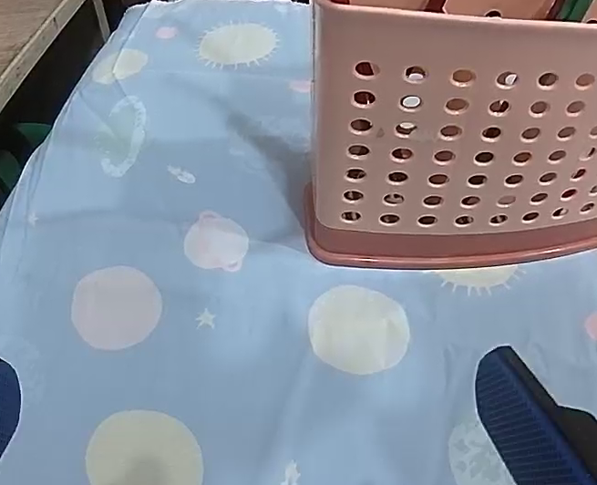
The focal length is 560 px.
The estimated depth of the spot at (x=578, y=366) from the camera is 25.2 cm.
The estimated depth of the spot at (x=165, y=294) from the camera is 27.8 cm.
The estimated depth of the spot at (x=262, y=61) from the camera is 39.6 cm.
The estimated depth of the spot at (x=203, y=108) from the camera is 36.4 cm.
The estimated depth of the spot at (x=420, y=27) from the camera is 18.5 cm.
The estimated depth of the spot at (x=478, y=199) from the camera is 25.9 cm.
